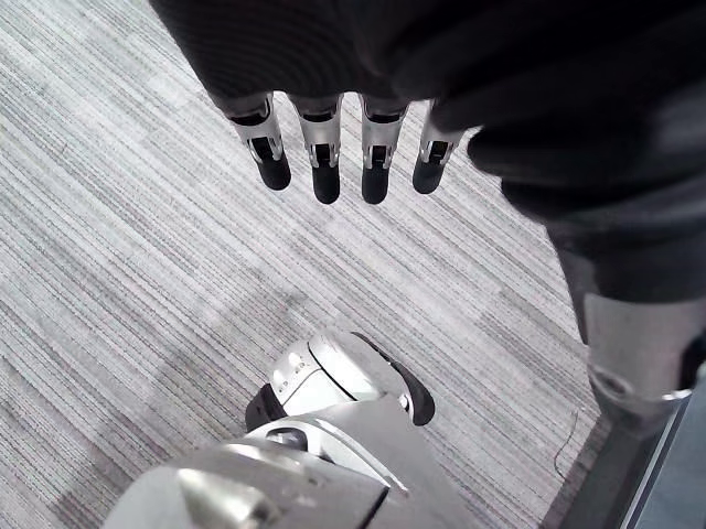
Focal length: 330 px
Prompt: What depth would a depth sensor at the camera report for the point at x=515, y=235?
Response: The depth is 59.2 cm.

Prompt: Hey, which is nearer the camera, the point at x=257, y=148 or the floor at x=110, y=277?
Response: Going with the point at x=257, y=148.

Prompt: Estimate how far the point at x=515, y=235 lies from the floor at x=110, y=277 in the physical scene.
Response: It's about 68.1 cm.

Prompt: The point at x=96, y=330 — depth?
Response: It's roughly 52.2 cm from the lens.

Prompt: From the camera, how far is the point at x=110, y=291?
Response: Its depth is about 53.9 cm.

